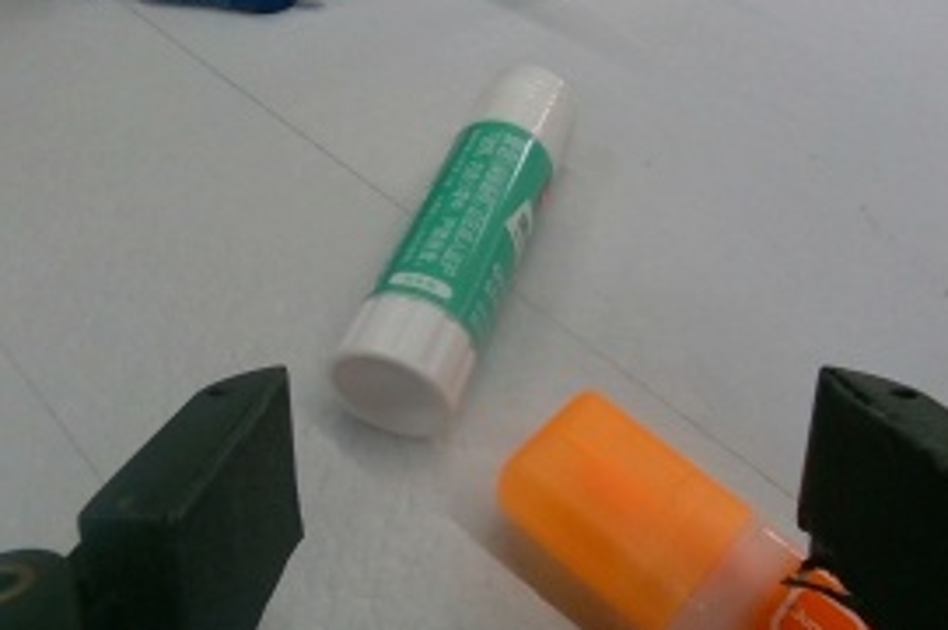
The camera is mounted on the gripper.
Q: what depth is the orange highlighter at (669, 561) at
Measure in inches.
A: It's about 5in away.
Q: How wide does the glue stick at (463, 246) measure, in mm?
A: 23mm wide.
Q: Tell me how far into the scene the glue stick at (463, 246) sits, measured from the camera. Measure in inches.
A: Depth: 6in.
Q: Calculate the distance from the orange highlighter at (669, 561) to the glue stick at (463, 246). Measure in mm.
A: I'd say 71mm.
